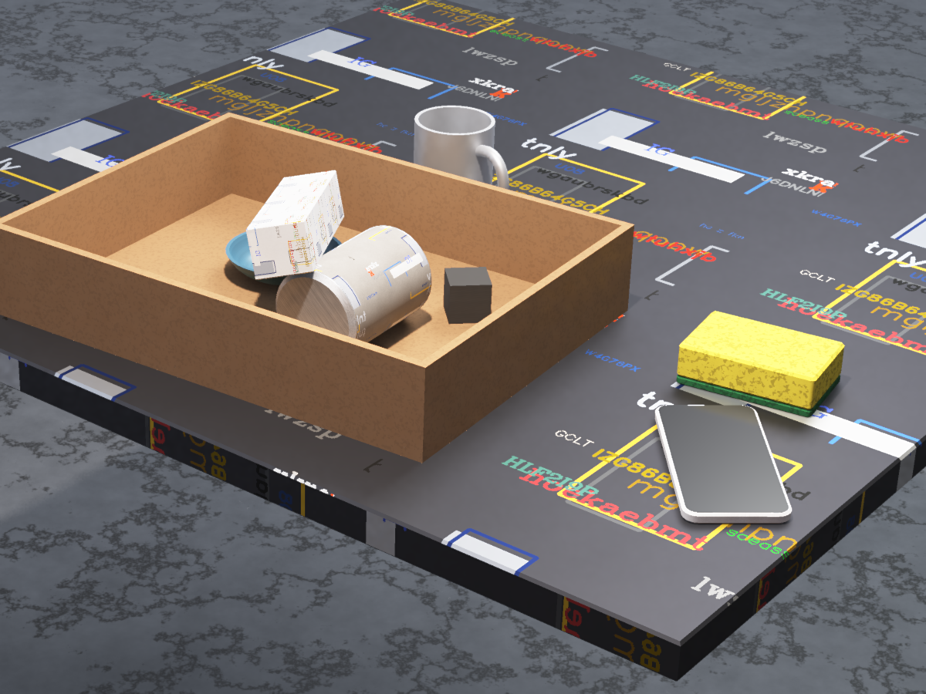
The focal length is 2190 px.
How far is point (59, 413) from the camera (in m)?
3.05
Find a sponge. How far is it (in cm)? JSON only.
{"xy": [760, 363], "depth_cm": 160.4}
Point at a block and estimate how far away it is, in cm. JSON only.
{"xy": [467, 294], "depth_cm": 170.1}
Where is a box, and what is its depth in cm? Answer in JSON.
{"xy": [295, 225], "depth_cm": 159.7}
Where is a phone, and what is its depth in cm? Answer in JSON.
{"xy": [721, 465], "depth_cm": 151.7}
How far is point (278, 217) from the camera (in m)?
1.62
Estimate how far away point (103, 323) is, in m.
1.64
